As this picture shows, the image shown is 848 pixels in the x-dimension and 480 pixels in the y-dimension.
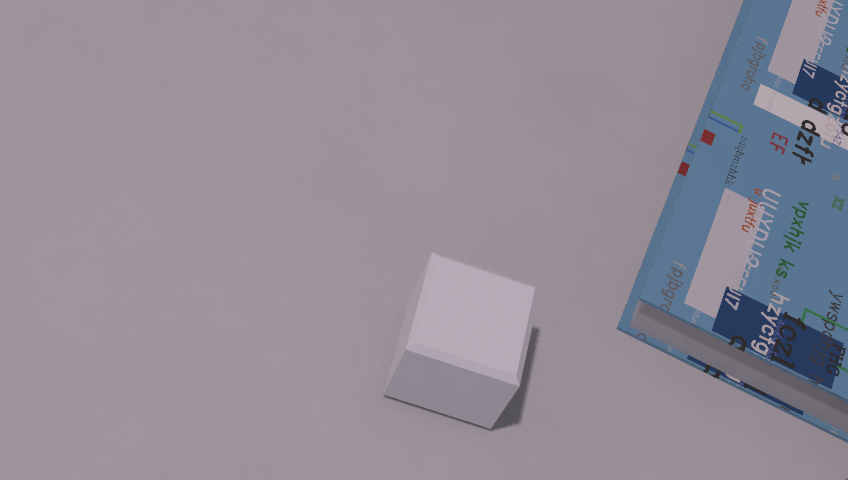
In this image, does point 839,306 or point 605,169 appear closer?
point 839,306

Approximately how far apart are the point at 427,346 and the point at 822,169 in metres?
0.110

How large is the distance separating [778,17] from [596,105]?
0.164 ft

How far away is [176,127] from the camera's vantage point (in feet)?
0.995

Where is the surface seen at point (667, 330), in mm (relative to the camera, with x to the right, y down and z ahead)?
(50, 19, 299)

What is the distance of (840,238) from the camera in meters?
0.312

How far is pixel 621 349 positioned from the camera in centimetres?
30.1

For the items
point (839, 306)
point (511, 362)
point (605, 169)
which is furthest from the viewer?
point (605, 169)

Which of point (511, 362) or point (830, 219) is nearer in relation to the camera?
point (511, 362)

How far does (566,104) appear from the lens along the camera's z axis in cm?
33.2

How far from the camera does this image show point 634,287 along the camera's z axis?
0.309 metres

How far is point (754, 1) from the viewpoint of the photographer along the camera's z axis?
344 mm

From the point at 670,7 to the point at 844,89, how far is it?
48 mm

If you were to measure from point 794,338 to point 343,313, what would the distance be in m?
0.092

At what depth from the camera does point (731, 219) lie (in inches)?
12.12

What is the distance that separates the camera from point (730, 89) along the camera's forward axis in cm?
32.7

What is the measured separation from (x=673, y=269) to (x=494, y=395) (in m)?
0.052

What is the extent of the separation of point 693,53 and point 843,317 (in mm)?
81

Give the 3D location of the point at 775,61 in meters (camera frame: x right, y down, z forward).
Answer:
(0.082, -0.041, 0.335)

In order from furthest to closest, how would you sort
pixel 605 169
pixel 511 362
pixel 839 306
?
pixel 605 169 > pixel 839 306 > pixel 511 362

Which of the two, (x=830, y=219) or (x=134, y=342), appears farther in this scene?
(x=830, y=219)

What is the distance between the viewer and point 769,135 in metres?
0.323

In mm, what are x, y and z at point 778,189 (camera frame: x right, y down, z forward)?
(77, -11, 315)
